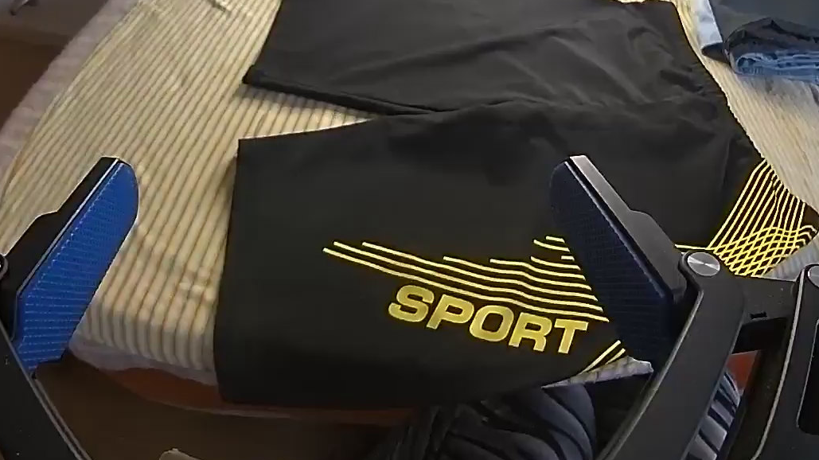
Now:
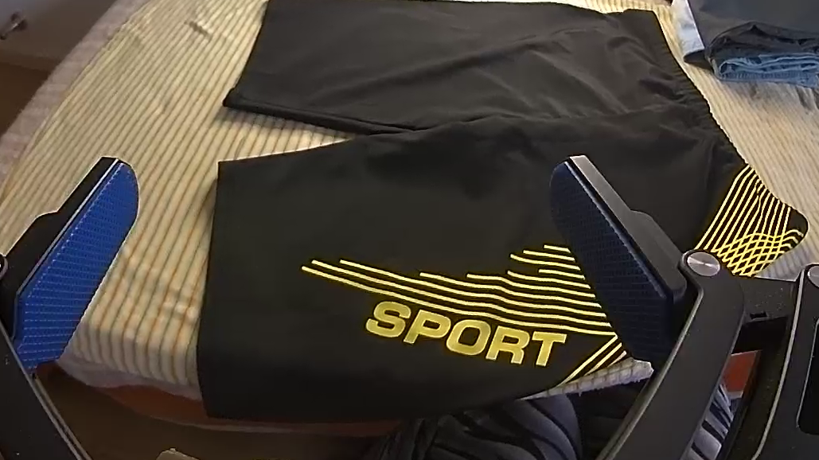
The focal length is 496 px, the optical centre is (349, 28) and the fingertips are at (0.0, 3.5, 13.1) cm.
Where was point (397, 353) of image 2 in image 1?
[419, 338]
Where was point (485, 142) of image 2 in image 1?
[510, 126]
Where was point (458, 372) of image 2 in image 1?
[481, 358]
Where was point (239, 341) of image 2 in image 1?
[258, 324]
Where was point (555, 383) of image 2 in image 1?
[576, 371]
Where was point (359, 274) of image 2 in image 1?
[382, 257]
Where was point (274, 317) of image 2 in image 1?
[294, 299]
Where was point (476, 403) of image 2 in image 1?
[496, 391]
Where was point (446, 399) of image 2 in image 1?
[467, 386]
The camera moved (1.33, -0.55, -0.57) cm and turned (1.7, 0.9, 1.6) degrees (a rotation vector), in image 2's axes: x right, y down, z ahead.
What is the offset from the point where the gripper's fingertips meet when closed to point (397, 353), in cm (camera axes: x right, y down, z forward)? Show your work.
Same point in image 1: (419, 338)
Lens distortion: too large to triangulate
Estimated depth ≈ 24.1 cm
Right of the camera ≈ 2.8 cm
Down from the camera ≈ 18.7 cm
Offset = (right, down, depth) - fingertips = (2.8, 18.7, 24.1) - (0.0, 3.5, 13.1) = (2.8, 15.2, 11.0) cm
Would the fingertips close on that exact spot? no
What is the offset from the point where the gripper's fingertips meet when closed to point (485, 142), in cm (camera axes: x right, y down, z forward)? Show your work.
Same point in image 1: (510, 126)
Lens distortion: too large to triangulate
Estimated depth ≈ 36.3 cm
Right of the camera ≈ 10.4 cm
Down from the camera ≈ 8.7 cm
Offset = (right, down, depth) - fingertips = (10.4, 8.7, 36.3) - (0.0, 3.5, 13.1) = (10.4, 5.2, 23.2) cm
Would the fingertips close on that exact spot? no
